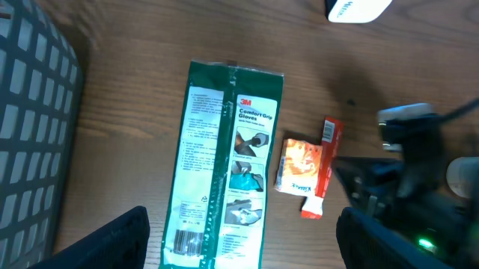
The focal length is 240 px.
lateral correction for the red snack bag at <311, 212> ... right: 103 mm
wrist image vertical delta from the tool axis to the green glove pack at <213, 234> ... down: 189 mm
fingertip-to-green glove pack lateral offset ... left: 36 mm
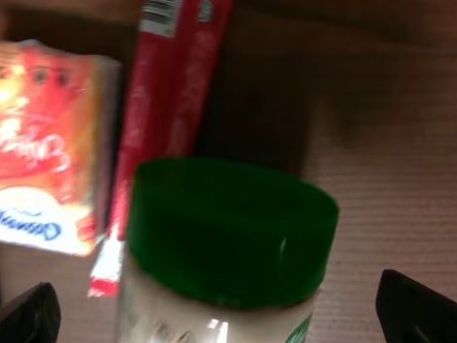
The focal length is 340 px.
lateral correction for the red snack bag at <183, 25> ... left: 10 mm
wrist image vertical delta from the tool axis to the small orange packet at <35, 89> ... up: 54 mm
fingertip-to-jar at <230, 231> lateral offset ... right: 5 mm
